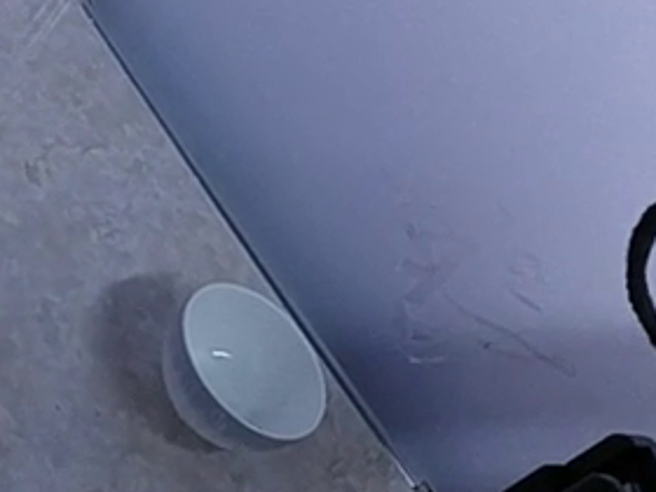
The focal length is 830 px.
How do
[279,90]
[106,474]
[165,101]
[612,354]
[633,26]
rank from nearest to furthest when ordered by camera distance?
1. [106,474]
2. [633,26]
3. [612,354]
4. [279,90]
5. [165,101]

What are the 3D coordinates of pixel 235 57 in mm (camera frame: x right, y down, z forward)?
(-90, -185, 796)

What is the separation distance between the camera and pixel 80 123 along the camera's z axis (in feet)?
2.176

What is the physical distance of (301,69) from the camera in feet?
2.507

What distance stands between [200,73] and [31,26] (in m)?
0.189

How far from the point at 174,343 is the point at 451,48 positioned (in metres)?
0.356

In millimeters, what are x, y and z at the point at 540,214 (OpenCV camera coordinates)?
(178, -27, 681)

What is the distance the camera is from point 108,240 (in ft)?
1.981

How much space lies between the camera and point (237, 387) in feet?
1.866

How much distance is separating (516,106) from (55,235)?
1.257 ft

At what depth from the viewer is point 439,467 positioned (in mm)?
767

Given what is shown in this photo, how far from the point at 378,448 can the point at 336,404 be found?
5.4cm

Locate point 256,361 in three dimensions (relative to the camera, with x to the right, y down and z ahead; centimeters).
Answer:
(-5.0, 8.1, 57.6)

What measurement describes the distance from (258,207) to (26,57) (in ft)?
0.891

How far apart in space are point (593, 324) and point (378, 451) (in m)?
0.211

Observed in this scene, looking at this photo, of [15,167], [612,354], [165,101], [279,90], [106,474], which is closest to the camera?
[106,474]

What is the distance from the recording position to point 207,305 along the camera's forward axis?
0.549m

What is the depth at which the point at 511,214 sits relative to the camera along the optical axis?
0.693 m

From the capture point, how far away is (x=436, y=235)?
2.393 feet

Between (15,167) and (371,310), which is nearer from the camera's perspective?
(15,167)

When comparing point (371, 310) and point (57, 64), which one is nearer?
point (57, 64)

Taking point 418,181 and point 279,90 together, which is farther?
point 279,90

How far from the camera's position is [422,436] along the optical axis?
0.770 meters
